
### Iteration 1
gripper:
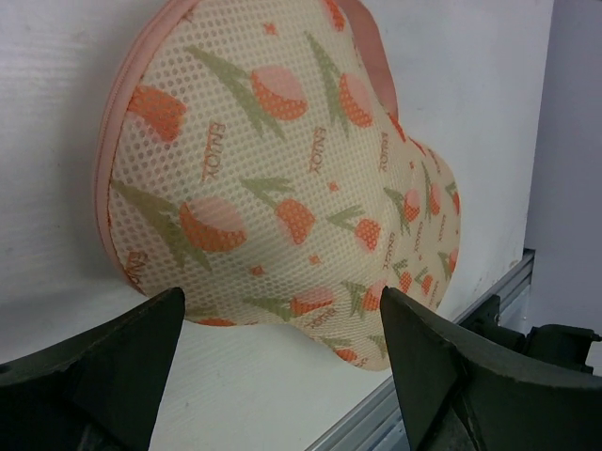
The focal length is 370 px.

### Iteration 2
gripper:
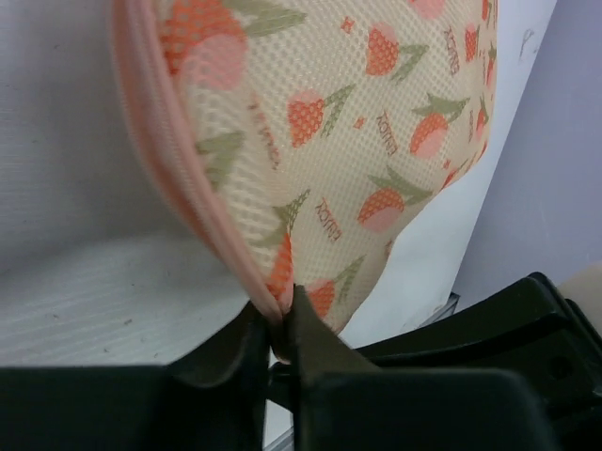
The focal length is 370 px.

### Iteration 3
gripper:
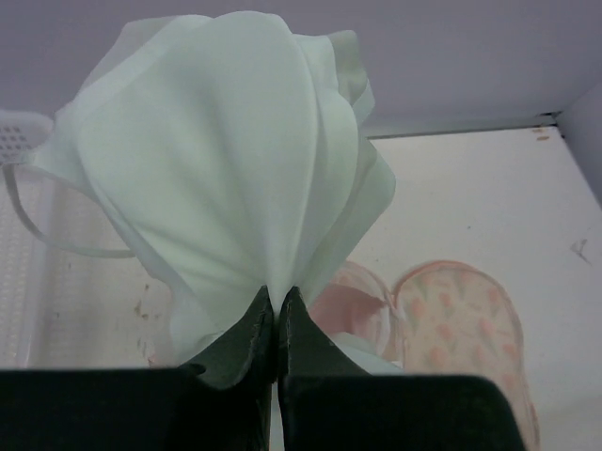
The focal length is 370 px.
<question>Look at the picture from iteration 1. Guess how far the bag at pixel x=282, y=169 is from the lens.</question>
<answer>Maybe 166 millimeters.</answer>
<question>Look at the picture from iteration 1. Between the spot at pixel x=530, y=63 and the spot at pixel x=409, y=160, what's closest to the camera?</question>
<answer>The spot at pixel x=409, y=160 is closer to the camera.</answer>
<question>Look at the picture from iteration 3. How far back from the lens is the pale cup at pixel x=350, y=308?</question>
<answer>492 millimeters.</answer>
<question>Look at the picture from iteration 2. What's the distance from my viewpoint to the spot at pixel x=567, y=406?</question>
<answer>The camera is 121 millimeters from the spot at pixel x=567, y=406.</answer>
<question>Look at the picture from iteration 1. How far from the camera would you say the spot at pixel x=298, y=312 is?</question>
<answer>About 198 millimeters from the camera.</answer>
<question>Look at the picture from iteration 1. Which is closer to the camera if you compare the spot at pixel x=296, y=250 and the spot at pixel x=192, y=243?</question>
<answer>Should be the spot at pixel x=192, y=243.</answer>
